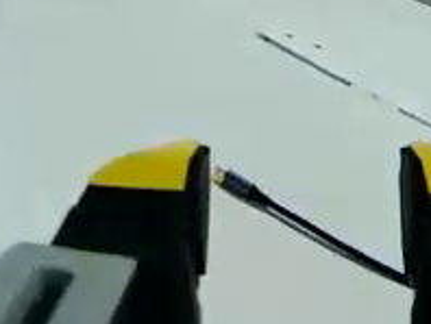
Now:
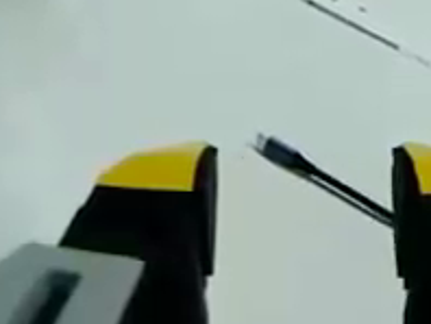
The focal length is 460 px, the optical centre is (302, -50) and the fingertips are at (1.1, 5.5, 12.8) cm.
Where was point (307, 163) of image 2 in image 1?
[263, 196]
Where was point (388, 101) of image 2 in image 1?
[341, 135]
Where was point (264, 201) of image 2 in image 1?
[225, 228]
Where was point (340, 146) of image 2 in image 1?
[297, 180]
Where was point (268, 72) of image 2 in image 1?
[225, 106]
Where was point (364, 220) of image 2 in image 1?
[322, 251]
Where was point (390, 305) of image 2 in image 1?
out of view
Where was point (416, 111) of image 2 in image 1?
[369, 146]
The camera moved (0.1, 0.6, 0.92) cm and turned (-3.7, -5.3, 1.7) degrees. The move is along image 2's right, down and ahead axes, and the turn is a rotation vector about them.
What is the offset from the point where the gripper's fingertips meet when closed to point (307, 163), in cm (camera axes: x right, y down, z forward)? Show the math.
In image 1: (263, 196)
Lens distortion: too large to triangulate
Depth by eye ≈ 23.8 cm
Right of the camera ≈ 0.3 cm
Down from the camera ≈ 12.0 cm
From the fingertips = (right, down, depth) − fingertips = (0.3, 12.0, 23.8) − (1.1, 5.5, 12.8) = (-0.8, 6.5, 11.0) cm
Would closing now pinch that exact spot? no
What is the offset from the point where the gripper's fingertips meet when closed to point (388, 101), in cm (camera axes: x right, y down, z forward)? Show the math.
In image 1: (341, 135)
Lens distortion: too large to triangulate
Depth by eye ≈ 33.9 cm
Right of the camera ≈ 6.7 cm
Down from the camera ≈ 11.7 cm
From the fingertips = (right, down, depth) − fingertips = (6.7, 11.7, 33.9) − (1.1, 5.5, 12.8) = (5.6, 6.2, 21.1) cm
Would closing now pinch that exact spot? no
